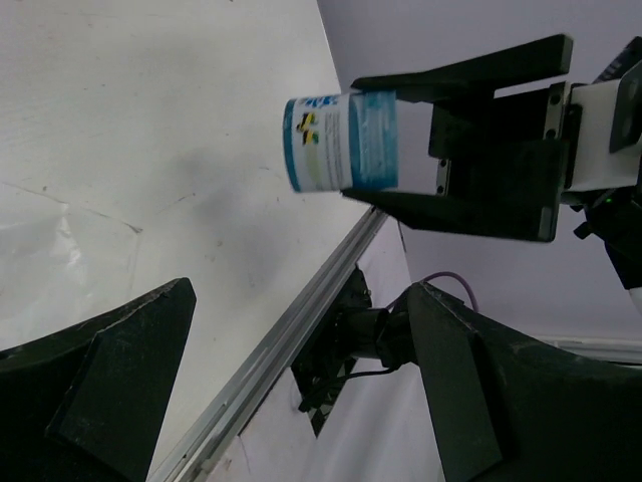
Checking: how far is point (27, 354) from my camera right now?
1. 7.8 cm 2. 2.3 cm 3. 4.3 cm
1
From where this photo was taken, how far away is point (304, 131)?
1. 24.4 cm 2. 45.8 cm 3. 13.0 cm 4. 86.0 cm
1
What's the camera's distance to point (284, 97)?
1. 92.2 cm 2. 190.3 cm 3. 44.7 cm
3
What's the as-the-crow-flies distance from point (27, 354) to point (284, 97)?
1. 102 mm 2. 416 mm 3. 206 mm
2
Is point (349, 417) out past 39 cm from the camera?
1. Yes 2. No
1
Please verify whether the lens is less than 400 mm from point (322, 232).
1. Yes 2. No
2
